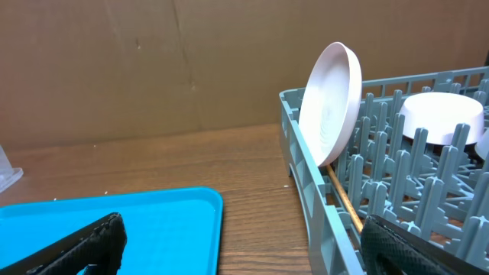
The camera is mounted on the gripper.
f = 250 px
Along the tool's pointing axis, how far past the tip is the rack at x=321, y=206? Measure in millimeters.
103
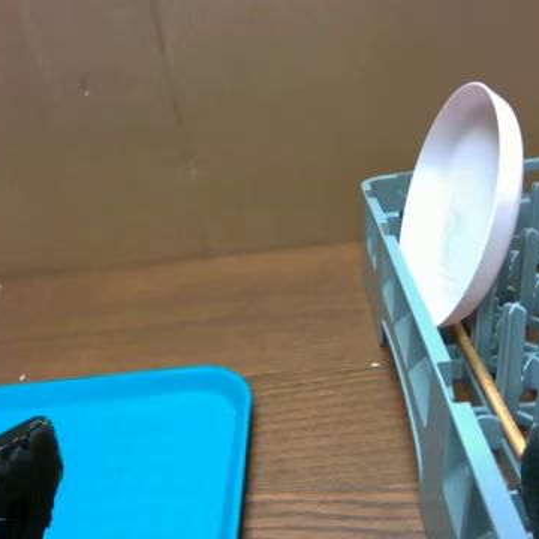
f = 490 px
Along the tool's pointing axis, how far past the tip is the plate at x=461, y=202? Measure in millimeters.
298
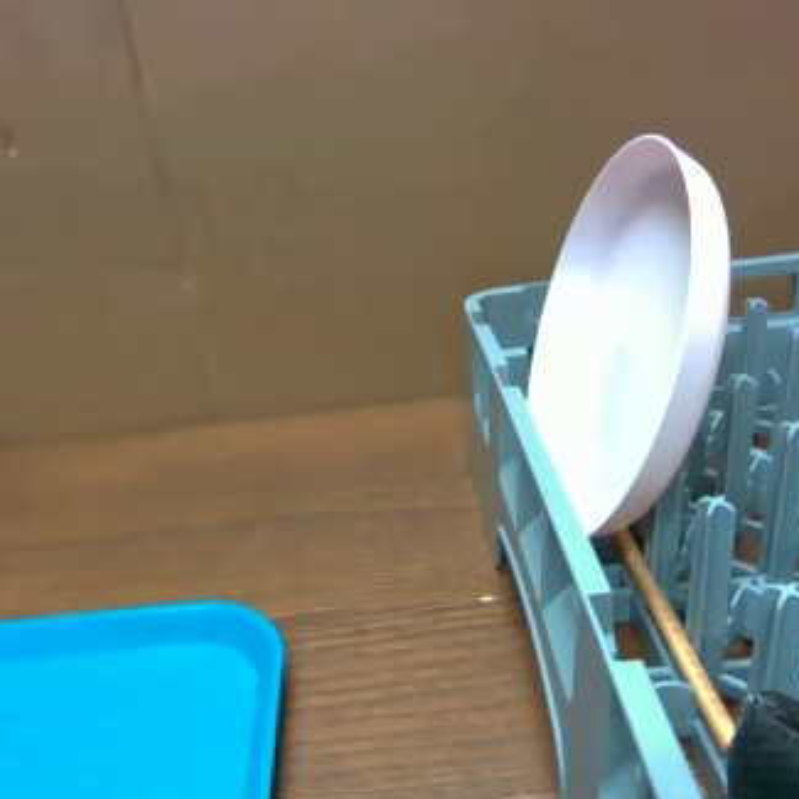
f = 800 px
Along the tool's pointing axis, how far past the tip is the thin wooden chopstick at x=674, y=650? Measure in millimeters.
176
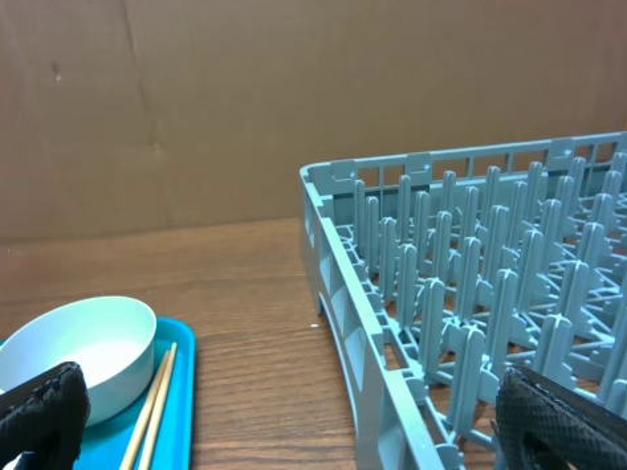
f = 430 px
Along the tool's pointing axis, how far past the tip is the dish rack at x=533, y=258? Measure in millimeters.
234
